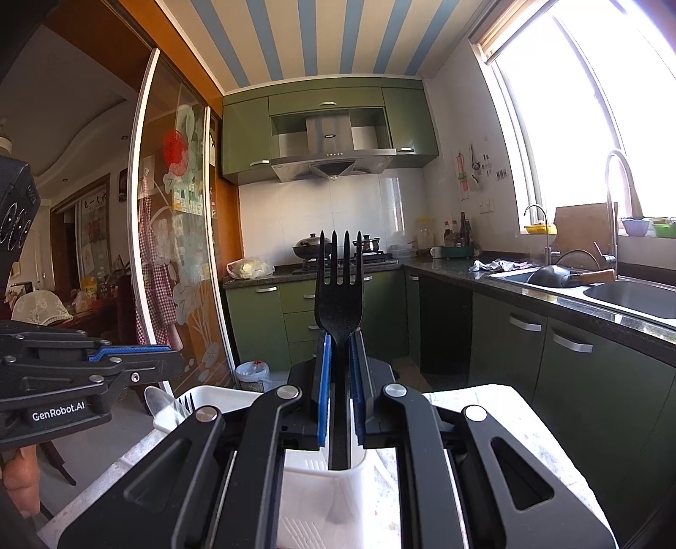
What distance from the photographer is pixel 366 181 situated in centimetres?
224.3

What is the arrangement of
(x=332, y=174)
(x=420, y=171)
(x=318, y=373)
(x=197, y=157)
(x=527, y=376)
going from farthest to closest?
(x=420, y=171), (x=332, y=174), (x=197, y=157), (x=527, y=376), (x=318, y=373)

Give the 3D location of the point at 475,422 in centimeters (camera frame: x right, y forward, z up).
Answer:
(4.2, 6.1, -4.3)

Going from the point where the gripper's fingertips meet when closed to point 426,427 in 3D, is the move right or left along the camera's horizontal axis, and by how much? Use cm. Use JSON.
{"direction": "right", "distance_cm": 2.5}

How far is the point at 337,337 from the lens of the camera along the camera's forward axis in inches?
4.87

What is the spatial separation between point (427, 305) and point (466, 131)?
127.9 centimetres

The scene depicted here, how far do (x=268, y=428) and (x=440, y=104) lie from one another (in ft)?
7.790

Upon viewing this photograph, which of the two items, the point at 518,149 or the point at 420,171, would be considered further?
the point at 420,171

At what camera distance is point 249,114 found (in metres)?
1.746

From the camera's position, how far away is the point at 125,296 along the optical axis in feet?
4.002

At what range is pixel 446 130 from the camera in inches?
67.63

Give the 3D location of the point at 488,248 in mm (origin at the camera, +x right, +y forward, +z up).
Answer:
(1029, 1539, 208)

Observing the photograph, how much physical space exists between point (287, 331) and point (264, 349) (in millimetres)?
235

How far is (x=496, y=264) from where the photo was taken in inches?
39.89

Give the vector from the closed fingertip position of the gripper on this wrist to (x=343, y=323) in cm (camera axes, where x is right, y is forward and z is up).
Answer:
(0.3, 0.1, 1.4)

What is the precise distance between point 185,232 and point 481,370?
1.622m

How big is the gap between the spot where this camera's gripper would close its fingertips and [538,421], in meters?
0.341

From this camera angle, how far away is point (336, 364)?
0.112 metres

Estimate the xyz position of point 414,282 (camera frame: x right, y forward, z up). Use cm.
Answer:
(49.0, 157.9, -2.2)

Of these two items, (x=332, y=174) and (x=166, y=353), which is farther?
(x=332, y=174)

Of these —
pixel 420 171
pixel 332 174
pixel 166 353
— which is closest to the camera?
pixel 166 353

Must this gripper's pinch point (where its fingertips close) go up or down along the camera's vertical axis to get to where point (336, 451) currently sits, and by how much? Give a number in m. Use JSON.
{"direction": "down", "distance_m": 0.028}

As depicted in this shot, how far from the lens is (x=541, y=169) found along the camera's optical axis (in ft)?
3.410

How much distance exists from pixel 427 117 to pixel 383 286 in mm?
1494

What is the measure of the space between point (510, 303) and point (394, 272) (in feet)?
3.723

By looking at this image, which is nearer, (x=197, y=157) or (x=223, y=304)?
(x=197, y=157)

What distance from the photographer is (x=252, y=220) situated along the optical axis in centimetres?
224.1
